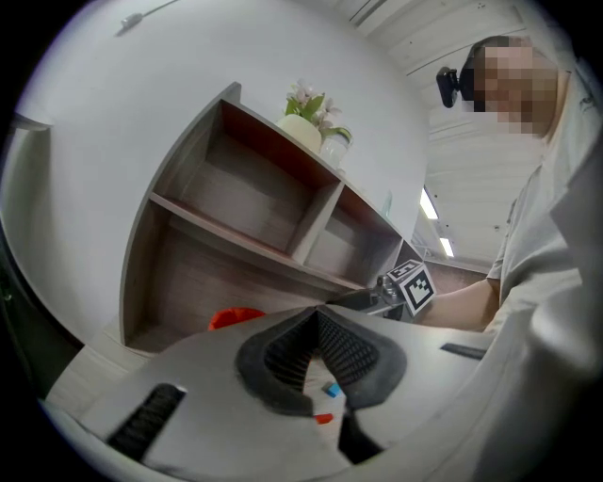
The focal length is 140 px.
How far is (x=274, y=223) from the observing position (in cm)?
37.3

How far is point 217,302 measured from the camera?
1.059 ft

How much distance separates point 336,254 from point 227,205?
36.2 centimetres

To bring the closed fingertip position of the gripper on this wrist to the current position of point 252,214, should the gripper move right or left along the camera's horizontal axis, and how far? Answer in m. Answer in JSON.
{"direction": "left", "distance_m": 0.145}

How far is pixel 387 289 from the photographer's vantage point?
231mm

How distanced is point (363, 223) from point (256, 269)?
14.93 inches

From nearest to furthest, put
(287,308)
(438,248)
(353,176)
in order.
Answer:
(287,308)
(353,176)
(438,248)

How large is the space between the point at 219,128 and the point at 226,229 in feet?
0.779

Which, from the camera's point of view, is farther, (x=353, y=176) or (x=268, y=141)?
(x=353, y=176)

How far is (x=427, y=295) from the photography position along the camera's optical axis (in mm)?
188

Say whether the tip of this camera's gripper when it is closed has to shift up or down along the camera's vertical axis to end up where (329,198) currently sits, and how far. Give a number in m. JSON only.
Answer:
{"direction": "up", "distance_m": 0.142}

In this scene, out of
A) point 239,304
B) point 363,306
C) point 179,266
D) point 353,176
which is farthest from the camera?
point 353,176

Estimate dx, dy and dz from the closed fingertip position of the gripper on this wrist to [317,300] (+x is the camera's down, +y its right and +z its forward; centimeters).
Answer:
(16.1, 3.0, 35.1)

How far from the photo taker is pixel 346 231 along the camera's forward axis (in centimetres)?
48.3

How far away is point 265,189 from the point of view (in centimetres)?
35.3

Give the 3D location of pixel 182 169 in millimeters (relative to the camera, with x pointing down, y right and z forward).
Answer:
(-133, -242, 208)

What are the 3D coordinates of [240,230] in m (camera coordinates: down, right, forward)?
(-0.020, -0.166, 0.337)

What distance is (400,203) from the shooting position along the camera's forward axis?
624 mm

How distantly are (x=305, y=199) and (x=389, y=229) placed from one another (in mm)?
283

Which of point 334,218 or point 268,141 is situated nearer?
point 268,141

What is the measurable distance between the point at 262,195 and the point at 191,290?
0.308m

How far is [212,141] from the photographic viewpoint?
256 mm

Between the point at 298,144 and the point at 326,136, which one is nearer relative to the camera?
the point at 298,144

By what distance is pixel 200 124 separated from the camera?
175 millimetres

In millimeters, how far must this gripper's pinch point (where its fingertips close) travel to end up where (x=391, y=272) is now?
221

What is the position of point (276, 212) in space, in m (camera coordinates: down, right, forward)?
(-0.069, -0.081, 0.372)

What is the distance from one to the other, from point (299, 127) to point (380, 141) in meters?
0.482
